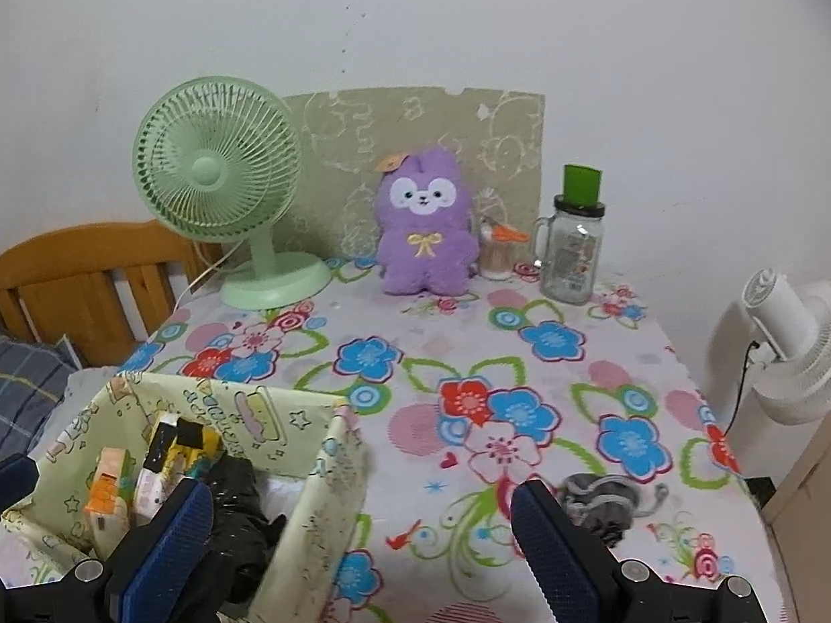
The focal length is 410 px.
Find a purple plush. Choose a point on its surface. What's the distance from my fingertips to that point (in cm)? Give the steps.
Where the fingertips would meet: at (364, 486), depth ≈ 12.9 cm
Purple plush: at (429, 246), depth ≈ 52.1 cm
Ahead = object depth − fingertip depth = 52.1 − 12.9 = 39.2 cm
Right of the fingertips ≈ 8.9 cm
Down from the fingertips ≈ -20.1 cm
Total distance = √(ahead² + right² + down²) = √(39.2² + 8.9² + (-20.1)²) = 44.9 cm
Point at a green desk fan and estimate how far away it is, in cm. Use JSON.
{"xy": [216, 152], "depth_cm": 39.4}
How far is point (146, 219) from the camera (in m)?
0.691
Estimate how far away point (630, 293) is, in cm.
53.3
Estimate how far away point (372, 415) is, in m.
0.377
